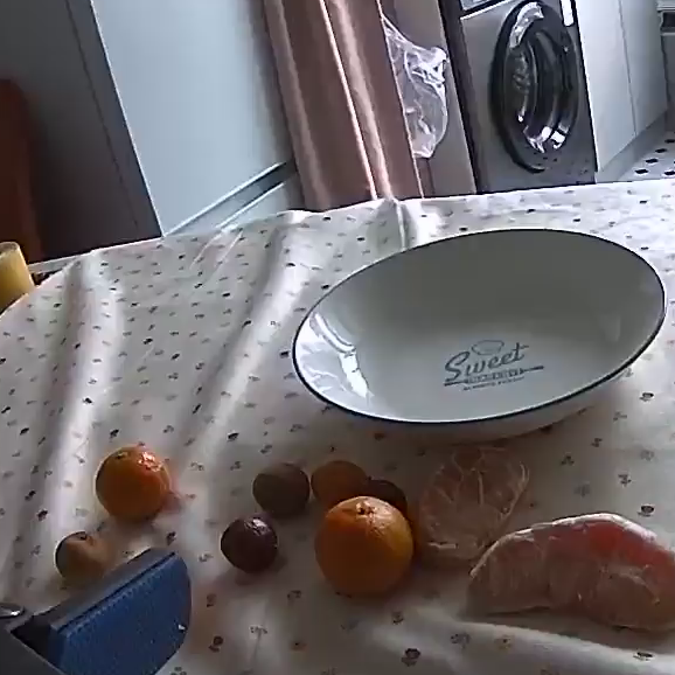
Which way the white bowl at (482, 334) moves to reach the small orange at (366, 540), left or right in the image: left.
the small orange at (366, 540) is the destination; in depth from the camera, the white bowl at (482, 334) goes closer
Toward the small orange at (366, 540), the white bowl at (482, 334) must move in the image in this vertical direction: down.
